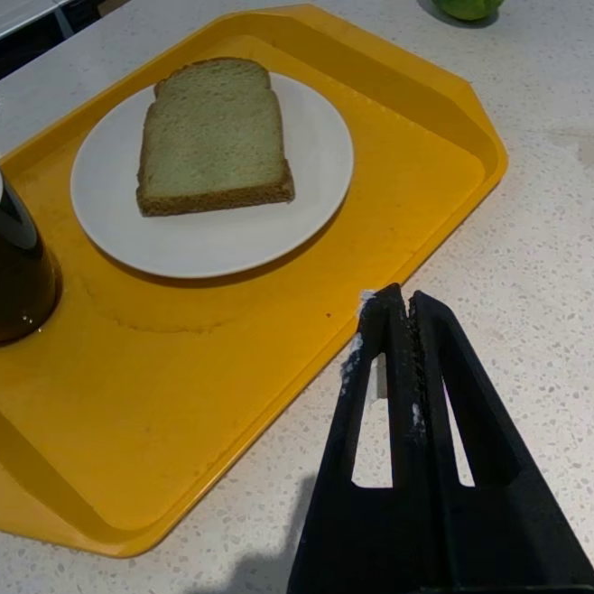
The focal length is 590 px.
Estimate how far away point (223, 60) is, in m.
0.459
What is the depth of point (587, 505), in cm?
32.3
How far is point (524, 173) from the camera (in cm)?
44.6
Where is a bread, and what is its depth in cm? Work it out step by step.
Location: (214, 136)
Edge pixels: (141, 144), (283, 125)
Size in pixels = √((283 - 141)² + (144 - 125)²) = 143 px
True size ≈ 10.3 cm
Distance = focal length · true size / size in pixels = 590 · 10.3 / 143 = 42.5 cm
